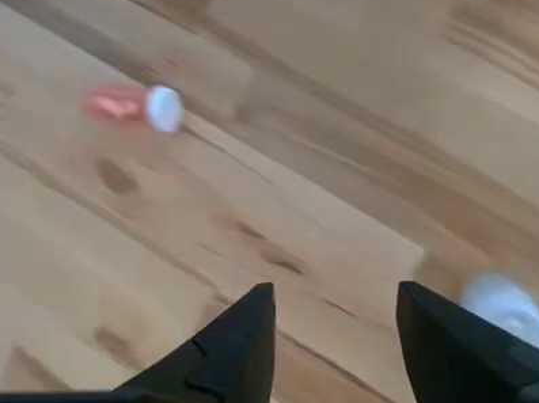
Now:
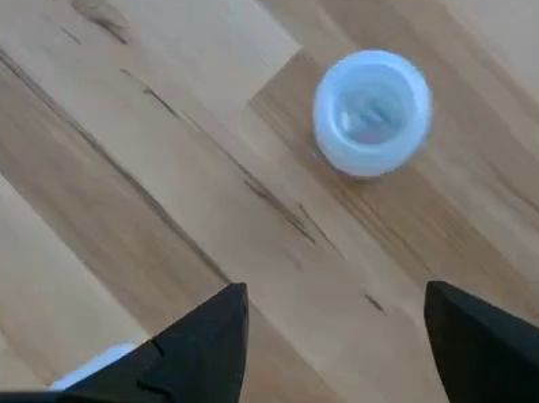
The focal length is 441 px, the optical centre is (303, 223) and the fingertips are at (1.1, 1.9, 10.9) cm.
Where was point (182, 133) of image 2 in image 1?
[358, 325]
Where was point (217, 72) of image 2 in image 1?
[372, 279]
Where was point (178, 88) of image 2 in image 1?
[346, 295]
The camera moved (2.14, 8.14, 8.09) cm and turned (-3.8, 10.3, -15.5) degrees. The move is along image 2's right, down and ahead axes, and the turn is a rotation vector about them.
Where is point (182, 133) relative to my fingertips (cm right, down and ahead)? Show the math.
Same point in image 1: (358, 325)
Lens distortion: small
Corrected for the turn = (358, 325) rotated by (3.8, -10.3, 15.5) degrees = (254, 295)
Parallax in y = 295 - 133 = 162 px
Pixels from centre = 295 - 223 = 72 px
Depth = (focal length * move down - pixels from centre * move ahead) / parallax = (441 * 8.14 - 72 * 8.09) / 162 = (3589.74 - 582.48) / 162 = 3007.26 / 162 = 18.6 cm
Right of the camera = (x - centre x) * depth / focal length = (182 - 303) * 18.6 / 441 = -5.1 cm
Down from the camera = (y - centre y) * depth / focal length = (133 - 223) * 18.6 / 441 = -3.8 cm
Offset = (right, down, depth) - fingertips = (-5.1, -3.8, 18.6) - (1.1, 1.9, 10.9) = (-6.2, -5.7, 7.7) cm
Between the fingers? no
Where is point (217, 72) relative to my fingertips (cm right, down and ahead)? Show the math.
Same point in image 1: (372, 279)
Lens distortion: small
Corrected for the turn = (372, 279) rotated by (3.8, -10.3, 15.5) degrees = (280, 255)
Parallax in y = 255 - 72 = 183 px
Pixels from centre = 255 - 223 = 32 px
Depth = (focal length * move down - pixels from centre * move ahead) / parallax = (441 * 8.14 - 32 * 8.09) / 183 = (3589.74 - 258.88) / 183 = 3330.86 / 183 = 18.2 cm
Right of the camera = (x - centre x) * depth / focal length = (217 - 303) * 18.2 / 441 = -3.5 cm
Down from the camera = (y - centre y) * depth / focal length = (72 - 223) * 18.2 / 441 = -6.2 cm
Offset = (right, down, depth) - fingertips = (-3.5, -6.2, 18.2) - (1.1, 1.9, 10.9) = (-4.6, -8.1, 7.3) cm
Between the fingers? no
